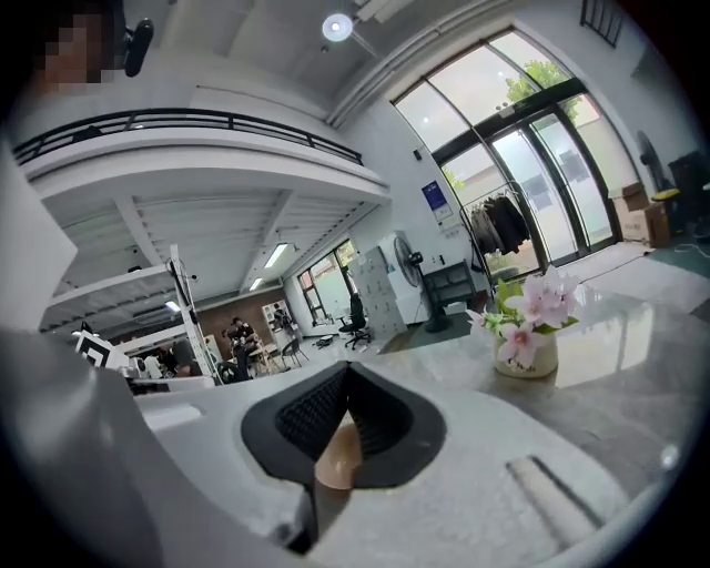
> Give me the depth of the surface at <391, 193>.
Around 123 in
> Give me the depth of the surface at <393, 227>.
Around 129 in
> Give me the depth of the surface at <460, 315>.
Around 89 in
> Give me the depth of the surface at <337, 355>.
Around 142 in
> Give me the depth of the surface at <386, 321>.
Around 132 in
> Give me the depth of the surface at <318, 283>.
Around 213 in
